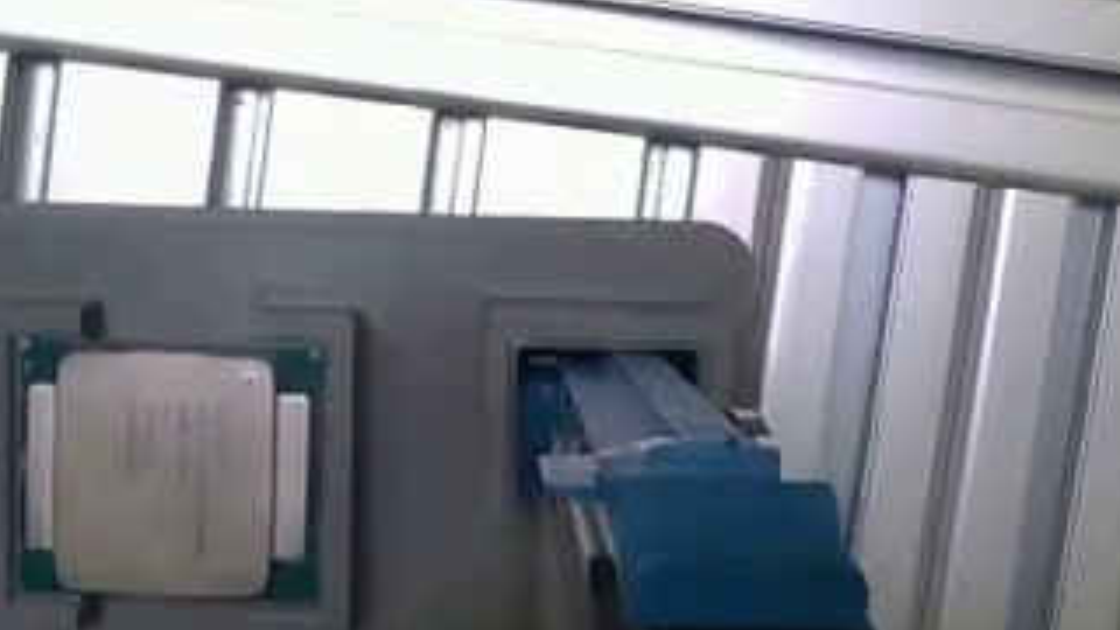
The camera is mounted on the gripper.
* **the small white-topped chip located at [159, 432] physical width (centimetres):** 3.8
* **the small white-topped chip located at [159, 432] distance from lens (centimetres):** 23.9
